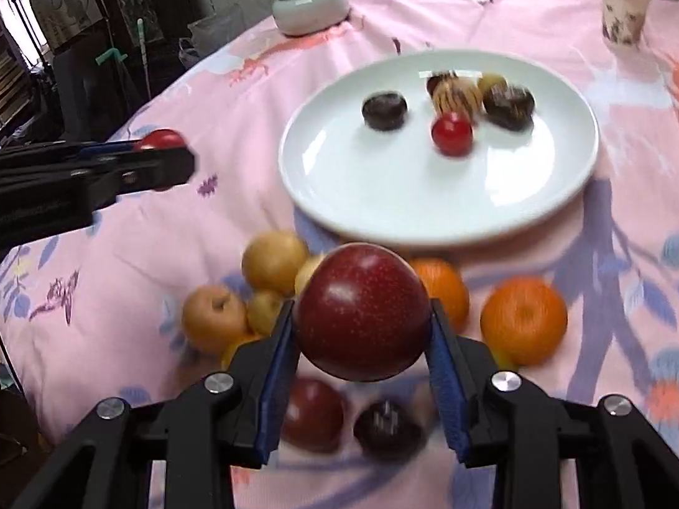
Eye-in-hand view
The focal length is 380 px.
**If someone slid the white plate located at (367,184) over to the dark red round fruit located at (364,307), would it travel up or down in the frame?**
down

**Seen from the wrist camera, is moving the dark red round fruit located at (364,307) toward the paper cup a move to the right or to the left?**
right

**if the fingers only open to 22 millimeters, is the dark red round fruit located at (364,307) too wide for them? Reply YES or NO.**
YES

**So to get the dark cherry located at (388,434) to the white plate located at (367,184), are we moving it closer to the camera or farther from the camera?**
farther

